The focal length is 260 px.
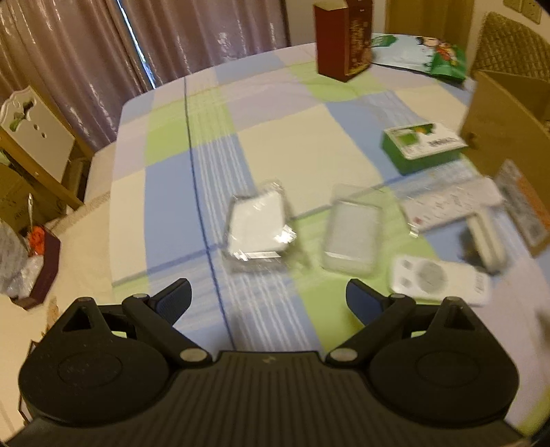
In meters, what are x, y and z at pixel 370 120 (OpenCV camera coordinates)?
(0.149, -0.146, 0.339)

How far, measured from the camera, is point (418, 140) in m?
0.270

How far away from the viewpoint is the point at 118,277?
0.839 feet

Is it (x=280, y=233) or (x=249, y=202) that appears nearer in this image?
(x=280, y=233)

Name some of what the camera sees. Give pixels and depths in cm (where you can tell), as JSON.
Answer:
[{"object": "white round-button remote", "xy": [439, 281], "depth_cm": 19.2}, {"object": "cartoon-printed bag", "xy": [422, 51], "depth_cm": 38.2}, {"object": "clear plastic case", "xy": [350, 237]}]

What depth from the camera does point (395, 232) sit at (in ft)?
0.794

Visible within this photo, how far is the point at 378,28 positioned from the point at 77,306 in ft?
2.989

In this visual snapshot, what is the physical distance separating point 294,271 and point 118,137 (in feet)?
1.335

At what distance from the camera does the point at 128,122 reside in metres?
0.431

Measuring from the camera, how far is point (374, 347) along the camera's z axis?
0.211 feet

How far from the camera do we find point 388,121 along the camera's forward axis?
33.4cm

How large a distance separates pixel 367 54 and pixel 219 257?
45.5 cm

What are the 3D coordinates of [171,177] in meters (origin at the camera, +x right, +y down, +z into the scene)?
(-0.132, -0.057, 0.326)

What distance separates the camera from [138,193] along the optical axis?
1.051ft

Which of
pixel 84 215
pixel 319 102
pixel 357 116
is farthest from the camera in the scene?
pixel 84 215

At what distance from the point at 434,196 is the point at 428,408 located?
0.873 feet

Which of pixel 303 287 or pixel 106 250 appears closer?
pixel 303 287

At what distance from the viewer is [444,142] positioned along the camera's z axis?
0.867ft
